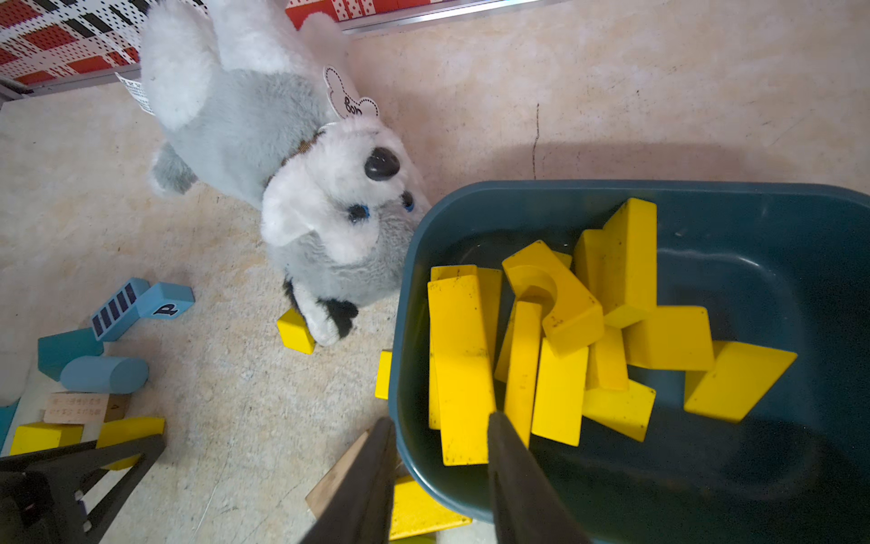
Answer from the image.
Query: move needed by the fingertips to reach the grey-and-white plush toy @ (x=234, y=84), gripper frame
Give it in cm.
Result: To get to the grey-and-white plush toy @ (x=234, y=84): 12.9 centimetres left, 9.9 centimetres up and 15.2 centimetres forward.
Query: Say whether the dark teal bin @ (x=766, y=248) is left of the gripper.
Result: No.
Query: Along the approach axis only, how far from the fingertips to the dark teal bin @ (x=766, y=248)? Give it in cm.
Result: 11.0 centimetres forward.
